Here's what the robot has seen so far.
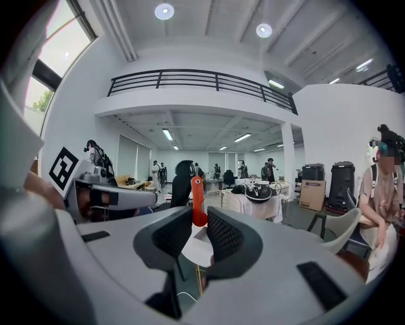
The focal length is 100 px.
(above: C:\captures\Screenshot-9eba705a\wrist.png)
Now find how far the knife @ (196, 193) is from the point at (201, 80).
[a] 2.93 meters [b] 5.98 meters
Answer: [a] 2.93 meters
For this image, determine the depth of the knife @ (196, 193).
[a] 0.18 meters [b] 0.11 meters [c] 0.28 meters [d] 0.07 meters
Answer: [b] 0.11 meters
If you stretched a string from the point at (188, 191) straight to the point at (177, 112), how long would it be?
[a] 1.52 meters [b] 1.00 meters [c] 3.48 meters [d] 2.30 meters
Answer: [d] 2.30 meters
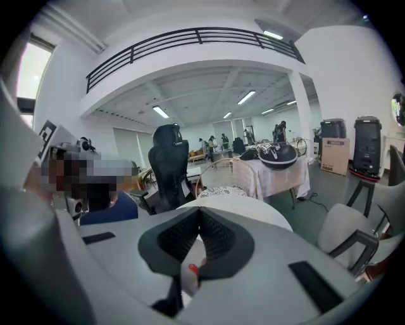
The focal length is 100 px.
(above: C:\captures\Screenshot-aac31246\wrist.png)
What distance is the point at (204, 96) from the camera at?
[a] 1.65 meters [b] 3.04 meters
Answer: [b] 3.04 meters
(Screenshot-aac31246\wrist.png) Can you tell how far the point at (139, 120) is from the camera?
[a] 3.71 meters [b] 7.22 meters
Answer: [a] 3.71 meters
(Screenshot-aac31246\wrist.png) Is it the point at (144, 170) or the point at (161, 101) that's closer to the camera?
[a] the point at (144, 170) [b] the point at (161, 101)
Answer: [b] the point at (161, 101)
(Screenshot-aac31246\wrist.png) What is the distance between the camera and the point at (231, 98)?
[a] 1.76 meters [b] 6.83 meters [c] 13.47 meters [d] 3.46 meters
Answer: [d] 3.46 meters
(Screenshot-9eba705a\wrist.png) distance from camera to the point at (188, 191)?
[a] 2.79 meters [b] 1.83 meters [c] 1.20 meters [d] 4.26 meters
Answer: [c] 1.20 meters
